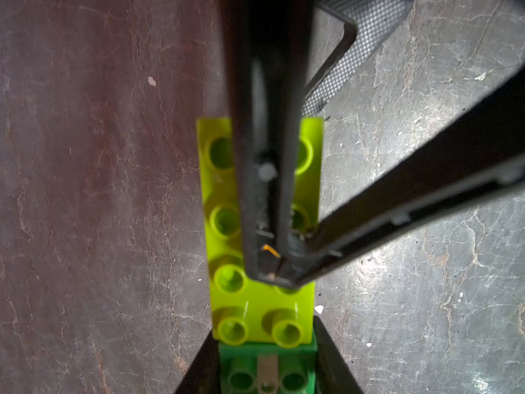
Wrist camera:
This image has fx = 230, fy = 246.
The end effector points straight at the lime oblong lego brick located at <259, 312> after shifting 0.2 cm to the left and 3.1 cm up.
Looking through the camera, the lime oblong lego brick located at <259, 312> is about 6.6 cm away.
